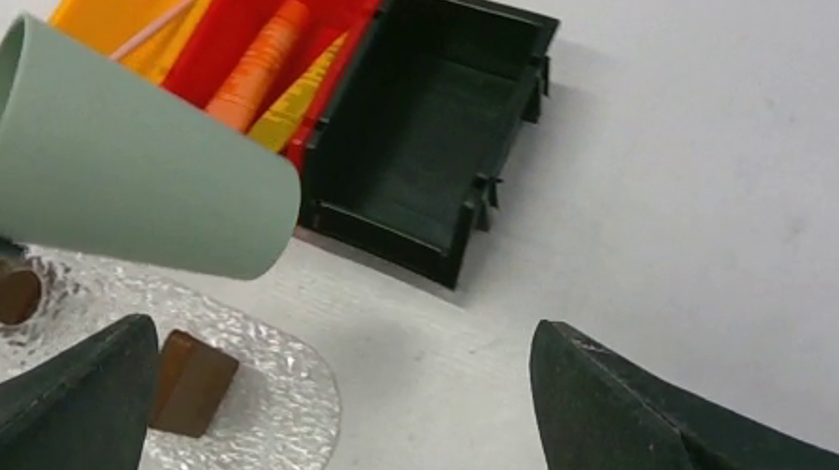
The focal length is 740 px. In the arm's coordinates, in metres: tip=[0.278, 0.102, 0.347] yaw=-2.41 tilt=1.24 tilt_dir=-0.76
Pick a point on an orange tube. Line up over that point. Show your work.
Orange tube: at (239, 94)
Going straight down, the gripper lands at: (466, 463)
Gap right in the image ~ -0.150 m
Gap up in the image ~ 0.258 m
Image right, in the arm's axes = (cos(yaw), sin(yaw)) = (cos(-2.41), sin(-2.41)) = (-0.744, -0.668)
Image up, in the arm's axes = (-sin(yaw), cos(yaw)) = (0.668, -0.744)
Move = gap right * image right + gap up * image up = -0.150 * (-0.744, -0.668) + 0.258 * (0.668, -0.744) = (0.284, -0.092) m
Goal = tip + move = (0.278, 0.102) + (0.284, -0.092) = (0.562, 0.010) m
Length of the move = sqrt(0.284**2 + (-0.092)**2) = 0.299 m
Already lined up (within 0.02 m)? 0.299 >= 0.02, so no
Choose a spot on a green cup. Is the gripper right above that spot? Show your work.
Green cup: at (81, 158)
Going straight down, the gripper lands at: (466, 463)
Gap right in the image ~ -0.112 m
Gap up in the image ~ 0.085 m
Image right, in the arm's axes = (cos(yaw), sin(yaw)) = (cos(-2.41), sin(-2.41)) = (-0.744, -0.668)
Image up, in the arm's axes = (-sin(yaw), cos(yaw)) = (0.668, -0.744)
Move = gap right * image right + gap up * image up = -0.112 * (-0.744, -0.668) + 0.085 * (0.668, -0.744) = (0.140, 0.012) m
Goal = tip + move = (0.278, 0.102) + (0.140, 0.012) = (0.418, 0.114) m
Length of the move = sqrt(0.140**2 + 0.012**2) = 0.141 m
Lined up (within 0.02 m)? 0.141 >= 0.02, so no
